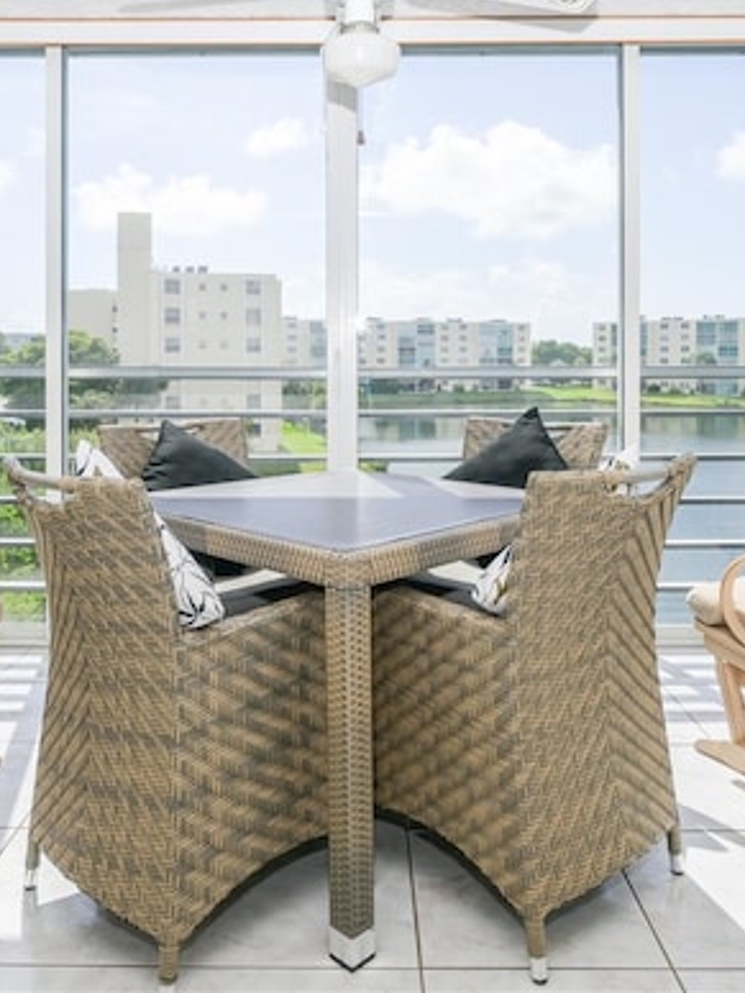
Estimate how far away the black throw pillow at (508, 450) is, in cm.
288.7
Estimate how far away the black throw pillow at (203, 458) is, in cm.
297.9
